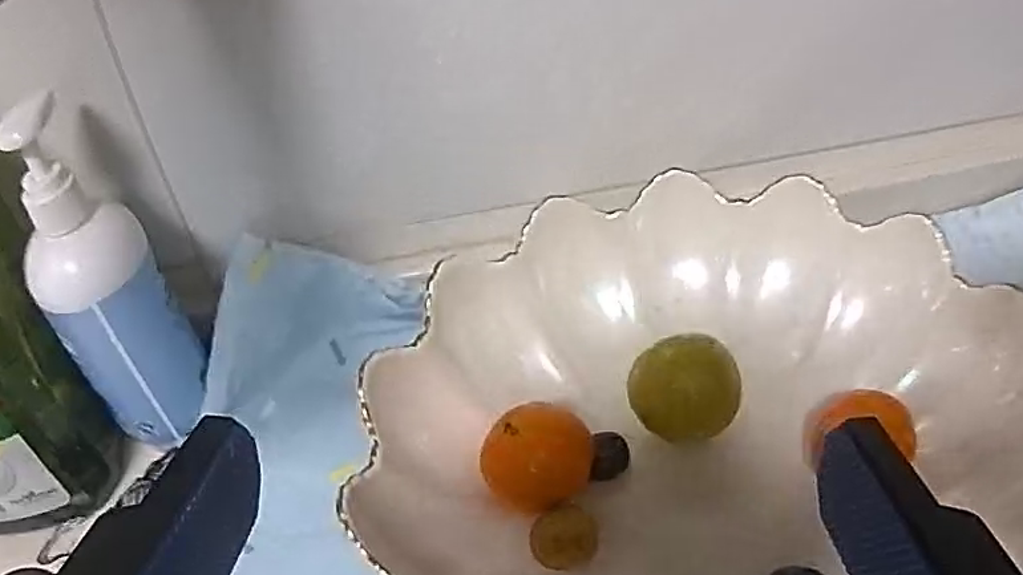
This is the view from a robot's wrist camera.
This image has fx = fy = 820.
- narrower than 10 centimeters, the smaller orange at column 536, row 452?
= Yes
